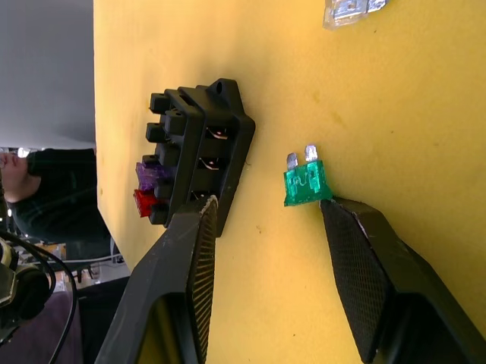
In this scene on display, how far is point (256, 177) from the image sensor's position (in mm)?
126

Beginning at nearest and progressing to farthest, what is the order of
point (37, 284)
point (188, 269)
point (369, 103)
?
1. point (188, 269)
2. point (369, 103)
3. point (37, 284)

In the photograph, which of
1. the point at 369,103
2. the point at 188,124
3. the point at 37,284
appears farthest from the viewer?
the point at 37,284

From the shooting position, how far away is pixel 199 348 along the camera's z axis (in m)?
0.064

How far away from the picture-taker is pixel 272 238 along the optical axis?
0.118 meters

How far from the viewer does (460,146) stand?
6.6 cm

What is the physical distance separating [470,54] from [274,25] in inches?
2.71

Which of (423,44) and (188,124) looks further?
(188,124)

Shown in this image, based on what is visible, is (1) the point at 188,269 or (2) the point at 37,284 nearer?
(1) the point at 188,269

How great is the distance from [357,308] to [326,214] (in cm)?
2.9

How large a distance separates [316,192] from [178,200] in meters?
0.068

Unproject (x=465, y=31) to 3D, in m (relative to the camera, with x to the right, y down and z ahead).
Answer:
(0.047, -0.032, 0.064)

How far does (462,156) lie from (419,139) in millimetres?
10

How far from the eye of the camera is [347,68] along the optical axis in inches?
3.45

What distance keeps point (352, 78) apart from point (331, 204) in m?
0.037

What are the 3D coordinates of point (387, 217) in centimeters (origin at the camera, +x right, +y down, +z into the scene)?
(3.9, 1.0, 8.1)

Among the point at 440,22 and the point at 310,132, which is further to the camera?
the point at 310,132

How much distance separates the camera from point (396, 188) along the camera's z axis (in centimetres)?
7.9

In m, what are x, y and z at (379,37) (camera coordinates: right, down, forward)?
(0.036, -0.038, 0.079)

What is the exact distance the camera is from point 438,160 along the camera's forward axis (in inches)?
2.74

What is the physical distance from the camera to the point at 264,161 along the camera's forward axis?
122 millimetres

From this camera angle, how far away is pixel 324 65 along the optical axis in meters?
0.095

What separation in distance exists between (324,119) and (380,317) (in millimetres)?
59
